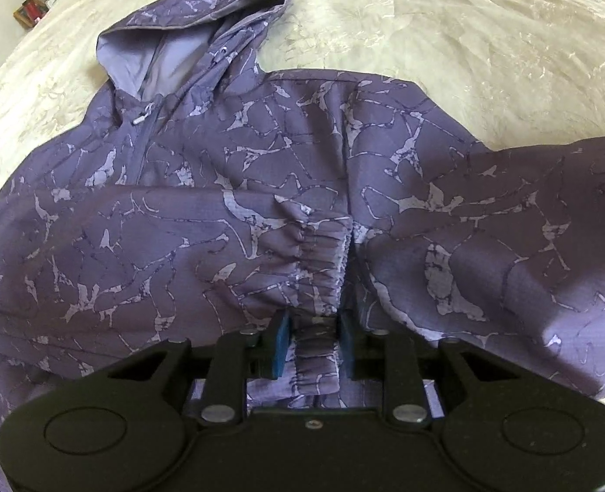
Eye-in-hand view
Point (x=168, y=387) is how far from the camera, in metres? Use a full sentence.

The distance from the camera to point (x=168, y=387) is 0.068 m.

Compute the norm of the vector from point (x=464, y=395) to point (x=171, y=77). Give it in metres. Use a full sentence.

As the crow flies, point (x=464, y=395) to point (x=171, y=77) is 0.338 m.

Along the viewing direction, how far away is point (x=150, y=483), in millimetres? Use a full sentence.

Measured from the camera, point (x=150, y=483) is 37 mm away.

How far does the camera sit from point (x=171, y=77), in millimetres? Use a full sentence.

The distance from the camera to point (x=171, y=77) is 276 mm.

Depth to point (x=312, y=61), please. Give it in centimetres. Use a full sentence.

The depth of point (x=312, y=61) is 25.8 cm.

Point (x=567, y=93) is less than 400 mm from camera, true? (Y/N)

Y

